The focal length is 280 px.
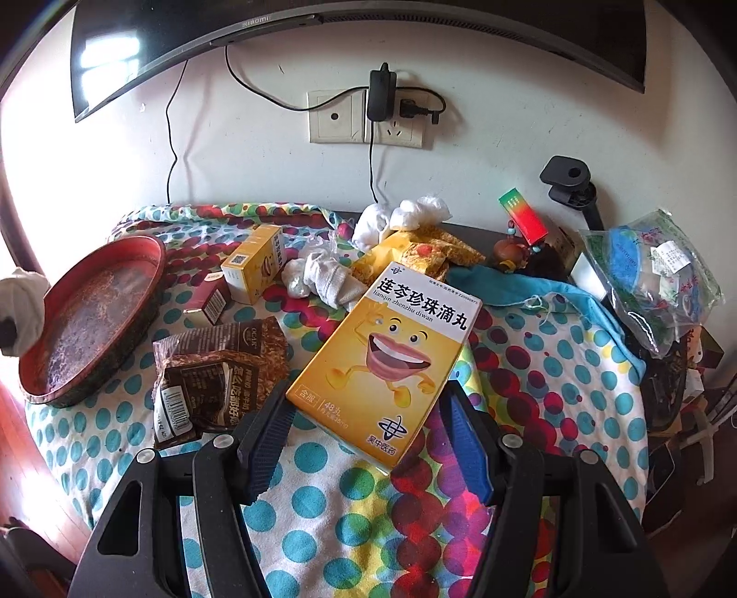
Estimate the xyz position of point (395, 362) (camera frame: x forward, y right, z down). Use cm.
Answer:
(11.1, 1.1, 2.0)

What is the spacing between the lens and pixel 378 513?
15.6cm

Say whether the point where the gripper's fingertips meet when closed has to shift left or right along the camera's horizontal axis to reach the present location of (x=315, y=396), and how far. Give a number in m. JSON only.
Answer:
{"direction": "left", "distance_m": 0.021}

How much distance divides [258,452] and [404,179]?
0.423 m

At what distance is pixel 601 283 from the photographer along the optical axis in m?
0.288

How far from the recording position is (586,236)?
313mm

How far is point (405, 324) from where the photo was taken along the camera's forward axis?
0.121 metres

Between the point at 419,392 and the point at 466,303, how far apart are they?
0.049 m

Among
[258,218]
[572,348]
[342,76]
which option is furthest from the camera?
[258,218]

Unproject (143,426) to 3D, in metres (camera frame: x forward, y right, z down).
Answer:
(0.183, -0.205, 0.104)

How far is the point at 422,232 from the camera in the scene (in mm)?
319

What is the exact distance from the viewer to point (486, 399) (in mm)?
219

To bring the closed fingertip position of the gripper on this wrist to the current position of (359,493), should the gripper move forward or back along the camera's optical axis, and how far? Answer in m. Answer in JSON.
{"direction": "forward", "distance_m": 0.038}

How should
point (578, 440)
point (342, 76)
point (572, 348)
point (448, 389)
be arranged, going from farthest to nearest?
point (342, 76) → point (572, 348) → point (578, 440) → point (448, 389)

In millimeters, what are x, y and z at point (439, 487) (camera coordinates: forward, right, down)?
(169, 51, 124)

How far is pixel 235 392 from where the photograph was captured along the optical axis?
7.20 inches

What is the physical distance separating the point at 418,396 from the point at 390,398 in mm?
11

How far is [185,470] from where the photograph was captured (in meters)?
0.062

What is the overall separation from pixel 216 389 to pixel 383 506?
5.73 inches

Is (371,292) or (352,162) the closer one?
(371,292)

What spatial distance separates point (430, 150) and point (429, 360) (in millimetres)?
367

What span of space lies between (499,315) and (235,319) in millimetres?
286

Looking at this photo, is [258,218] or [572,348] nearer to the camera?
[572,348]

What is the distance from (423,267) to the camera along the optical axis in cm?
26.6

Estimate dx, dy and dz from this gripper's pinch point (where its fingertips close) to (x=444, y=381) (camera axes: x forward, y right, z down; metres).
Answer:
(-0.023, 0.029, -0.010)

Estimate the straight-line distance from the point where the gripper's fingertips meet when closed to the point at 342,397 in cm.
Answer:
2.9

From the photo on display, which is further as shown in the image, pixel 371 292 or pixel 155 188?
pixel 155 188
